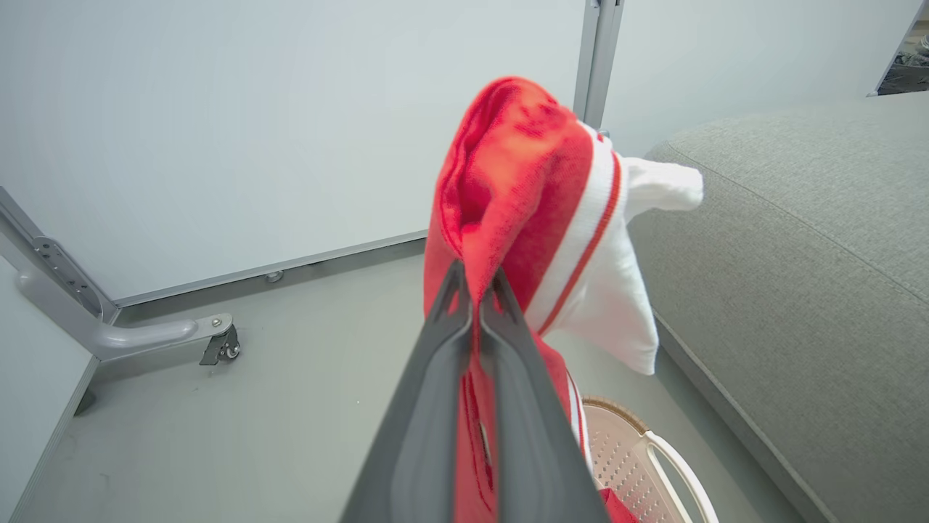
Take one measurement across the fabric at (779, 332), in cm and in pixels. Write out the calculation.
True size: about 46.6 cm
Endpoints: (779, 112), (779, 487)
Apparent size = 487 - 112 = 375 px
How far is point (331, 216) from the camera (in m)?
0.679
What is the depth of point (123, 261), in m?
0.601
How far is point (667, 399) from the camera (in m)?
0.535
